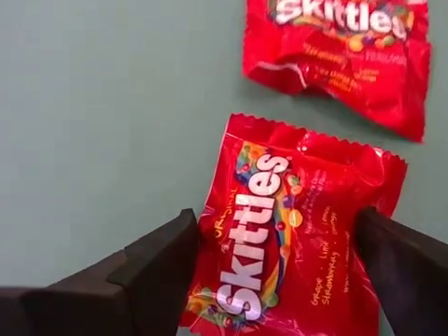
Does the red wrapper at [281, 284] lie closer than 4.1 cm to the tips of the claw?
yes
